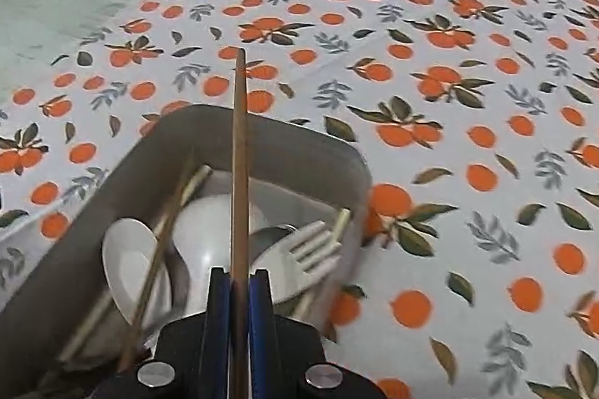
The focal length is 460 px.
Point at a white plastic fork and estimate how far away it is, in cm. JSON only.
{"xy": [297, 260], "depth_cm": 21.0}
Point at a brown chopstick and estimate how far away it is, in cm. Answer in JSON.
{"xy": [239, 256], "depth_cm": 13.2}
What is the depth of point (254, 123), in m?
0.250
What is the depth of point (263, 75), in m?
0.359
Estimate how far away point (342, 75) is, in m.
0.348
